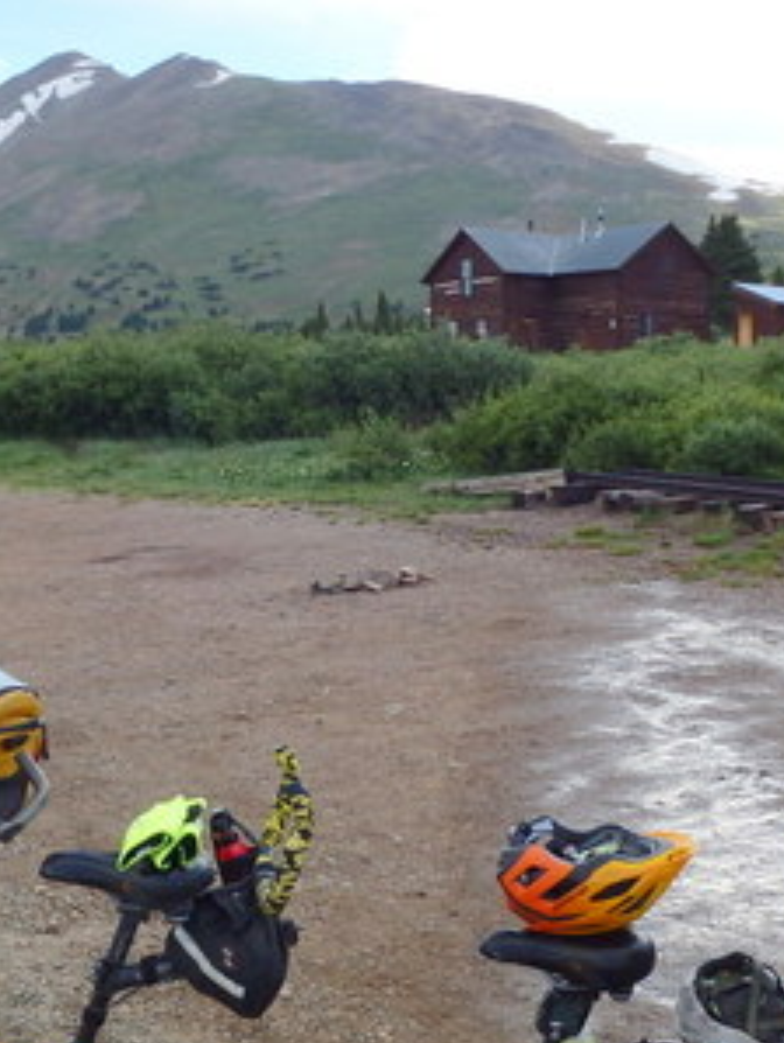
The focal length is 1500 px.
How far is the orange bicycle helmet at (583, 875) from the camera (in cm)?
256.1
